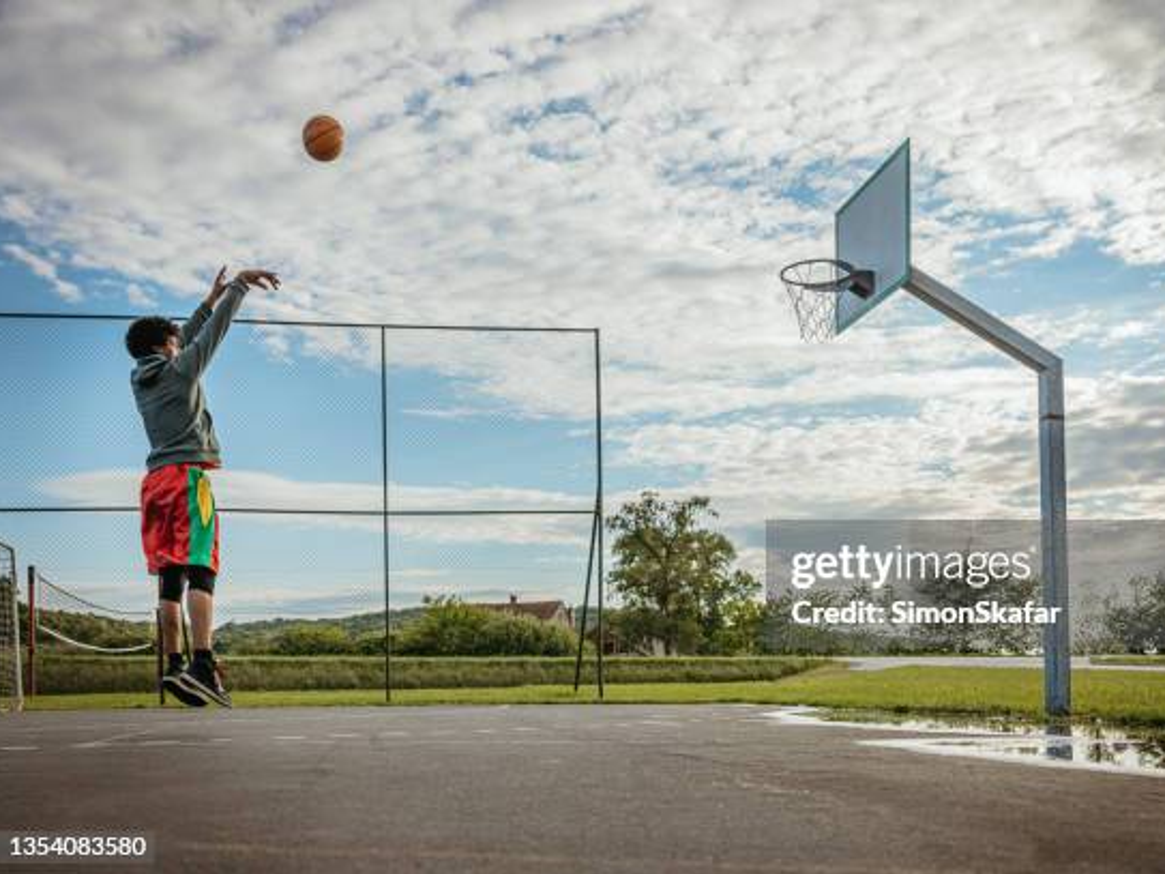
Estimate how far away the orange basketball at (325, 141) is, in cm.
914.8
